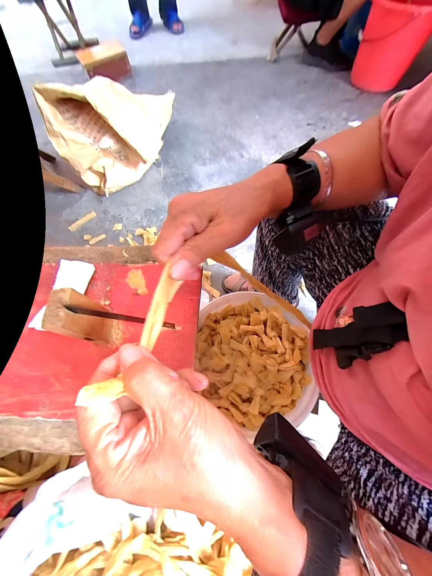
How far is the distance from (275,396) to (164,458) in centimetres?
34.4

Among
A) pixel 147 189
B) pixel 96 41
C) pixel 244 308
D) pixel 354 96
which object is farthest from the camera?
pixel 96 41

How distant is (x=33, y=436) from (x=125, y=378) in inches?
6.97

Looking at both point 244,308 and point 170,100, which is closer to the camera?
point 244,308

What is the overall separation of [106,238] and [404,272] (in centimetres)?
93.0

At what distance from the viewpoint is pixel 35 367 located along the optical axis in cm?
22.5

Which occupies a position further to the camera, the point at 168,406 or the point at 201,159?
the point at 201,159

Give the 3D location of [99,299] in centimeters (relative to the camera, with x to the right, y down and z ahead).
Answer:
(-13.5, 1.3, 25.0)

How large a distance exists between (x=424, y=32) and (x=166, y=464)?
2126 mm

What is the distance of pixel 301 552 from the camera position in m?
0.111

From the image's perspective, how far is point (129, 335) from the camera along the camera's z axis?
0.233 m

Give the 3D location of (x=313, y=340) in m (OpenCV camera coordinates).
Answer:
(0.151, 0.081, 0.335)

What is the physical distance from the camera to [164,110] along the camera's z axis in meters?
1.011

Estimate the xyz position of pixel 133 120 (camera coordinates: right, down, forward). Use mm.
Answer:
(-359, -731, 943)

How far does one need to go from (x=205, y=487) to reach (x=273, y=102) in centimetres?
167.1

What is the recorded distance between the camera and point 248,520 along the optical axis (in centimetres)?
11.0

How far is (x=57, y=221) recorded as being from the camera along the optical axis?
0.931 metres

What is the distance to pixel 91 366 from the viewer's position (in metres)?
0.222

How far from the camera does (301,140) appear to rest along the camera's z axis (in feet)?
3.866

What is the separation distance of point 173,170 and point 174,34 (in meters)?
1.496

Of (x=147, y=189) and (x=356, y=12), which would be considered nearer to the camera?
(x=147, y=189)

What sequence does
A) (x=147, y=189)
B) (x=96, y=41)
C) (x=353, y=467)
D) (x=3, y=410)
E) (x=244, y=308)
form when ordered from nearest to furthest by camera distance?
(x=3, y=410) < (x=353, y=467) < (x=244, y=308) < (x=147, y=189) < (x=96, y=41)

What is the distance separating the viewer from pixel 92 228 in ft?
2.943
